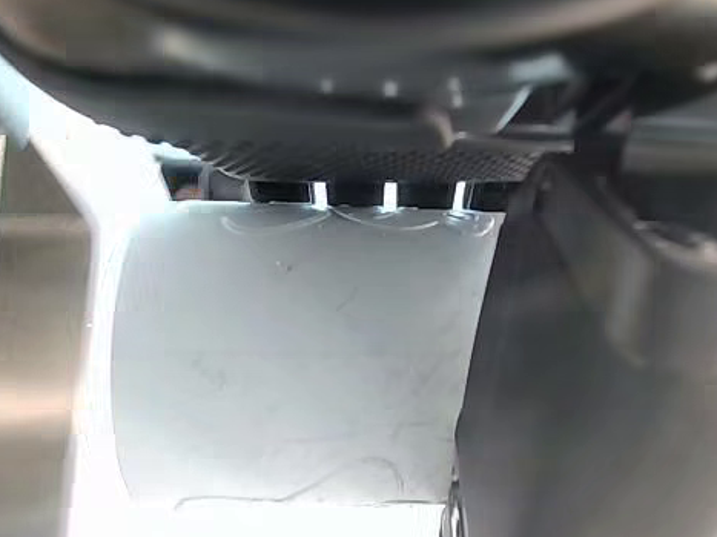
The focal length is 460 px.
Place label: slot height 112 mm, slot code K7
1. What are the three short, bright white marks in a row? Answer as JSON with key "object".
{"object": "bright vertical strips"}
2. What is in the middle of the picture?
A smooth, pale grey panel
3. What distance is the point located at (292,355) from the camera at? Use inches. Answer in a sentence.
Along the camera's viewing axis, the point located at (292,355) is 3 inches out.
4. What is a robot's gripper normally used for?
Picking up and holding things
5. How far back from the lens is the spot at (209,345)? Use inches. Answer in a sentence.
The z-distance from the camera to the spot at (209,345) is 3 inches.
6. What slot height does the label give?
The label gives a slot height of 112 mm.
